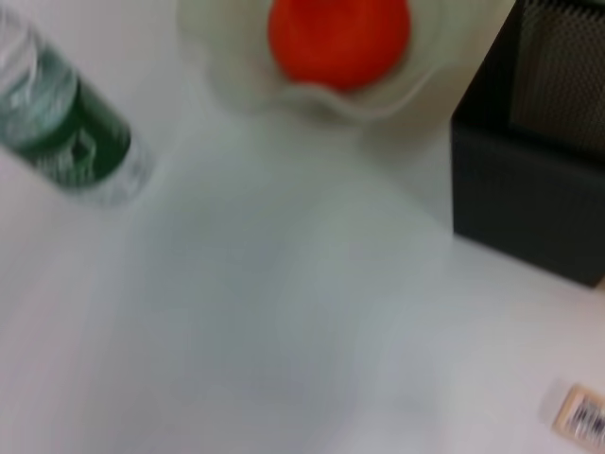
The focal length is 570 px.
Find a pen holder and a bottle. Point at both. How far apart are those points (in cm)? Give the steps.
Pen holder: at (539, 161), depth ~ 20.1 cm
Bottle: at (71, 129), depth ~ 30.3 cm
Difference across the image ~ 20.7 cm
Depth difference = 30.3 - 20.1 = 10.2 cm
Total distance = sqrt(difference across the image**2 + depth difference**2) = sqrt(20.7**2 + 10.2**2) = 23.1 cm
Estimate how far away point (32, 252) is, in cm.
37.9
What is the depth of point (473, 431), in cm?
26.7
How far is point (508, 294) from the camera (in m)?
0.289
